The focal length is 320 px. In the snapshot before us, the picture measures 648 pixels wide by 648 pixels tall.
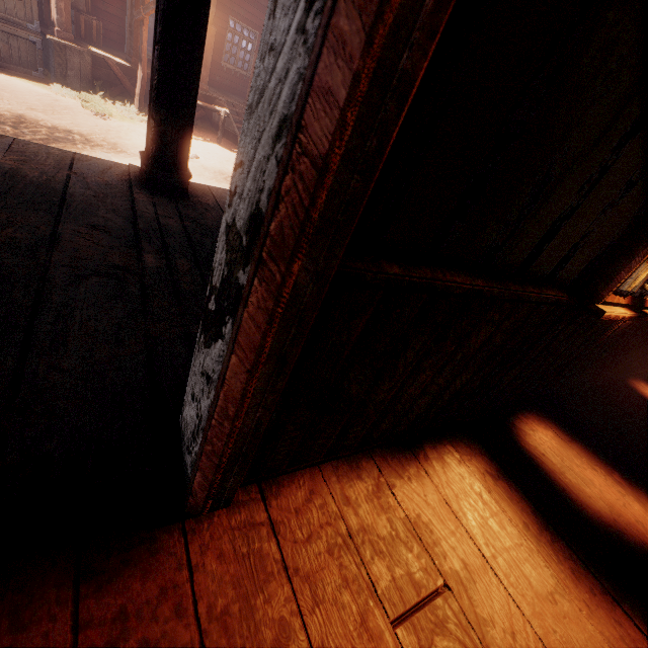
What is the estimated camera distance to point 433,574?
1.08 meters

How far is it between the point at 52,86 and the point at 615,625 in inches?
470

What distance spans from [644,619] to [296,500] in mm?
1432

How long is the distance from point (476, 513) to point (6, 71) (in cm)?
1198

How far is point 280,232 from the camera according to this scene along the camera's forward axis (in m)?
0.49

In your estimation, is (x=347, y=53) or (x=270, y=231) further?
(x=270, y=231)

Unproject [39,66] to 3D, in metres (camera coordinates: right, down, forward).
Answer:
(-6.86, -6.22, 7.82)

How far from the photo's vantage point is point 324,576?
0.96 m

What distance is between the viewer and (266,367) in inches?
25.7

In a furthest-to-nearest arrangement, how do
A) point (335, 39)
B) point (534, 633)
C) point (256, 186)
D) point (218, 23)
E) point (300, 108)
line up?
point (218, 23) > point (534, 633) > point (256, 186) > point (300, 108) > point (335, 39)

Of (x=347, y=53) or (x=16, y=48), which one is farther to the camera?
(x=16, y=48)

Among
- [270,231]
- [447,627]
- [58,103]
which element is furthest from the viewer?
[58,103]

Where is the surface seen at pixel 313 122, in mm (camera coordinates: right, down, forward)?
(-13, -255, 409)

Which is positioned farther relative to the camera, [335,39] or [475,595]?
[475,595]

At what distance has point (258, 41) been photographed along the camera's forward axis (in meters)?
13.4

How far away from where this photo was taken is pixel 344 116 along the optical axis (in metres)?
0.41

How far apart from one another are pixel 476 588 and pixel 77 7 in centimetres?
1391

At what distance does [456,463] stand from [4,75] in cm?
1139

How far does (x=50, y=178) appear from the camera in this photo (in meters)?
2.20

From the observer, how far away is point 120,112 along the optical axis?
825cm

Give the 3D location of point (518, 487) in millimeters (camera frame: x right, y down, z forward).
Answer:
(934, 784, 1553)

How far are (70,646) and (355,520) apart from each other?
783 mm

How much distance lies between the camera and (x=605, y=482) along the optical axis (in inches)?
72.6
